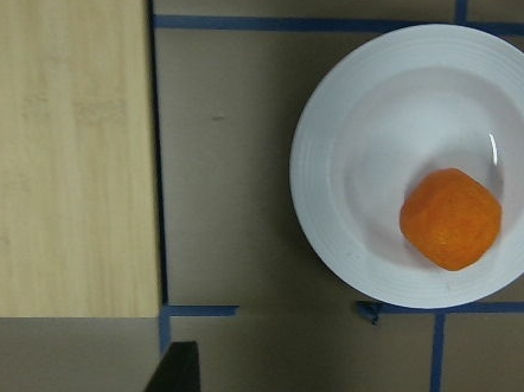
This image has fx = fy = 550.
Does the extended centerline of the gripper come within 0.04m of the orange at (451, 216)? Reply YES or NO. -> NO
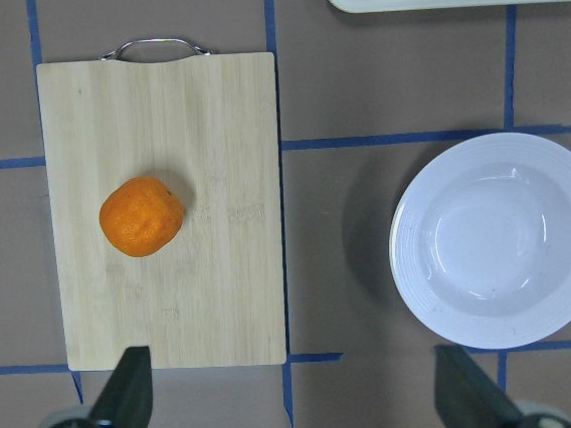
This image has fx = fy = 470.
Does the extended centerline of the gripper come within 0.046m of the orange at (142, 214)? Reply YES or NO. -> NO
